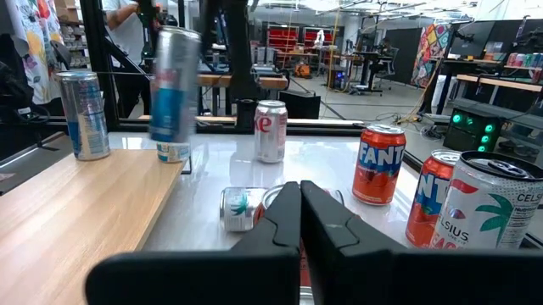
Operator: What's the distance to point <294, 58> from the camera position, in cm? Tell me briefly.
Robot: Point <294, 58> is at a depth of 442.5cm.
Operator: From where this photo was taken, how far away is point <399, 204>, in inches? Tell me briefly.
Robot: Point <399, 204> appears at a camera distance of 17.6in.
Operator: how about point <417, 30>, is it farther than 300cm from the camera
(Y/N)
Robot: Y
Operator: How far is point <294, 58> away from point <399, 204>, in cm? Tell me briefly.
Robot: Straight-line distance, point <294, 58> to point <399, 204>: 428.7cm.
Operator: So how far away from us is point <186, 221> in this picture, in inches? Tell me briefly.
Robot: Measured from the camera, point <186, 221> is 14.7in away.
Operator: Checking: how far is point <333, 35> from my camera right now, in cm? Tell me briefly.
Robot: The camera sees point <333, 35> at a depth of 432.2cm.
